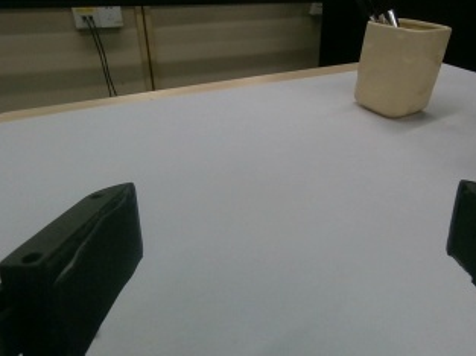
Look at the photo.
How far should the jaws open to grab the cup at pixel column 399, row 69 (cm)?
Somewhere near 9.6 cm.
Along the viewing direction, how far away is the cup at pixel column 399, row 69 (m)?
0.392 m.
